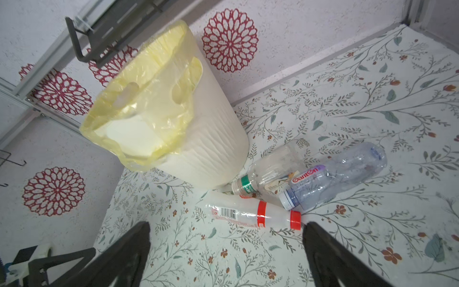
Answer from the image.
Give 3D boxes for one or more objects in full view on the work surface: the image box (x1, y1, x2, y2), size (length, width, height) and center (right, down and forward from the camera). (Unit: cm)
- clear plastic bottle: [279, 142, 387, 210], [18.2, 4.6, 5.5], [18.2, 6.5, 29.3] cm
- clear plastic bottle: [231, 141, 304, 195], [16.0, 5.6, 6.4], [8.2, 7.0, 35.2] cm

